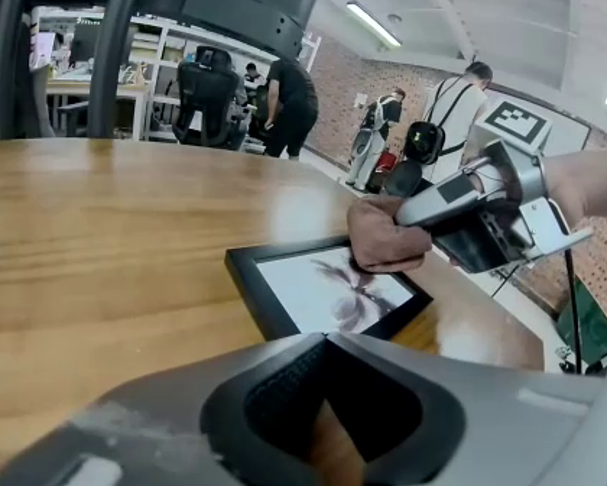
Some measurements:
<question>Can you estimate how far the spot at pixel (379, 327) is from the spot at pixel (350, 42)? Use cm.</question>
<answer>Around 487.1 cm, point to point.</answer>
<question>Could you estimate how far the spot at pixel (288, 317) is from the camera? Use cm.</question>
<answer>Somewhere near 13.2 cm.</answer>
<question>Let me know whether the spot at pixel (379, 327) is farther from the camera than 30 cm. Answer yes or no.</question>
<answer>No.</answer>
